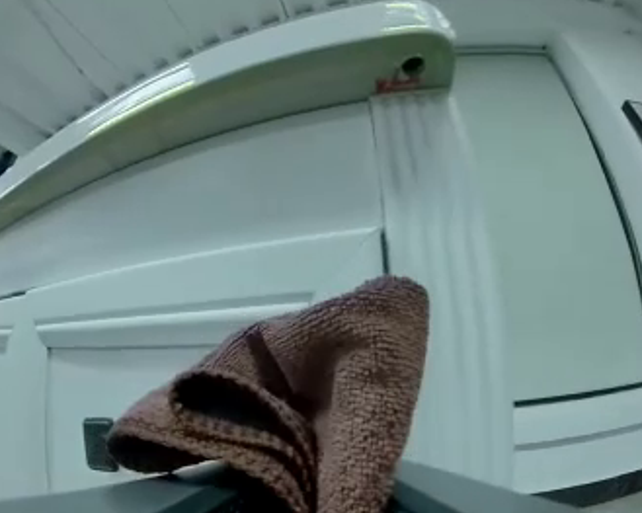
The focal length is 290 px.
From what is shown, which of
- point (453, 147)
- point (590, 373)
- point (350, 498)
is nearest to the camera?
point (350, 498)

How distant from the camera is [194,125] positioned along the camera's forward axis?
19.4cm

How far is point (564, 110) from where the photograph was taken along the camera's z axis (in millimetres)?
1457

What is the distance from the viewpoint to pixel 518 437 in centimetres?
77.2

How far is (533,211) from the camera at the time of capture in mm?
1302

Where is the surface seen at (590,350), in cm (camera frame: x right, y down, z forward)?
(122.1, 37.6, 100.5)

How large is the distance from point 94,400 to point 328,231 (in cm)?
18.6

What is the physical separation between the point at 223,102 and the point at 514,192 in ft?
5.247

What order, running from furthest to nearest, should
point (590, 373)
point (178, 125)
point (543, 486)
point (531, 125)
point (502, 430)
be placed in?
point (531, 125) → point (590, 373) → point (543, 486) → point (178, 125) → point (502, 430)

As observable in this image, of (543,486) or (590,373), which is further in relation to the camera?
(590,373)

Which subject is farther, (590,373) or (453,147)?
(590,373)

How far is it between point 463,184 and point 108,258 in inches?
9.08

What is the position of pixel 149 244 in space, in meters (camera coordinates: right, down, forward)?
(-0.112, -0.010, 0.179)

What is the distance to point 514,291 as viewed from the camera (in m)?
1.188

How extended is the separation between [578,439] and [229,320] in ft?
4.091

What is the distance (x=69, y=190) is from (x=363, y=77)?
0.899ft

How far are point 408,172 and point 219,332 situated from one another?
0.127m

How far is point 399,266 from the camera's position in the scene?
0.131 m

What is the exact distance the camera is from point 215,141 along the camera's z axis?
7.78 inches

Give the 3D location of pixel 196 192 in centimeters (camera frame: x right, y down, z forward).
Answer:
(-8.0, -4.3, 18.4)

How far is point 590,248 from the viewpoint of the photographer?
1.164 meters

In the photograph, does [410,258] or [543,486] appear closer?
[410,258]

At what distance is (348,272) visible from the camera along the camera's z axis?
0.435 feet
